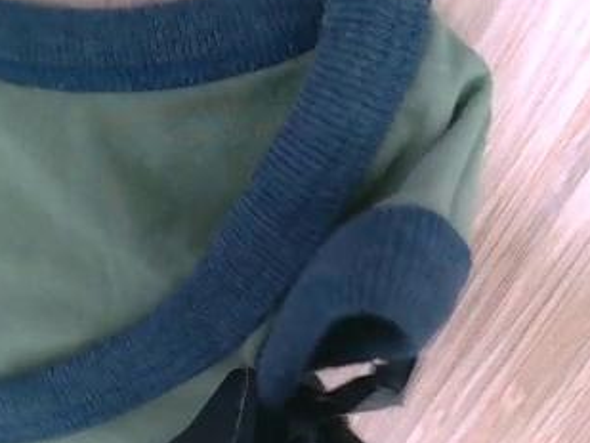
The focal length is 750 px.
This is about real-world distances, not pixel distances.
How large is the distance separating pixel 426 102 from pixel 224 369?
67 mm

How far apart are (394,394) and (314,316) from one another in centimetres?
2.7

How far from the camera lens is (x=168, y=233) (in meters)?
0.150

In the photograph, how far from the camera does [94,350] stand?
158mm

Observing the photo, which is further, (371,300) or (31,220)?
(31,220)

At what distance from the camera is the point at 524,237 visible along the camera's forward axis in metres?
0.144

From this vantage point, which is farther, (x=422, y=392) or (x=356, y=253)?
(x=422, y=392)

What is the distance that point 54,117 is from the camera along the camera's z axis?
0.146 meters

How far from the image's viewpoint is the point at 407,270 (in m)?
0.125

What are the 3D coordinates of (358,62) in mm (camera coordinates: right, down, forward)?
(11, -27, 131)

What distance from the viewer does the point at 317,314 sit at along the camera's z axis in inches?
5.07

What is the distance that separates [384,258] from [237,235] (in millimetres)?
32

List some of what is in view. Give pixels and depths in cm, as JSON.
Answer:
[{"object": "navy shoulder strap", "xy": [371, 258], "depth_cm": 12.7}]

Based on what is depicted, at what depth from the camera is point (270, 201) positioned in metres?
0.140

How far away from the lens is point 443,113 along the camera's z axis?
0.135 m

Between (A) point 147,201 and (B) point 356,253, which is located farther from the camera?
(A) point 147,201

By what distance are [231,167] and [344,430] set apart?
0.058 metres

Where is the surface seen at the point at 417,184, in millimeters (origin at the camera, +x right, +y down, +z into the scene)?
(21, -6, 133)
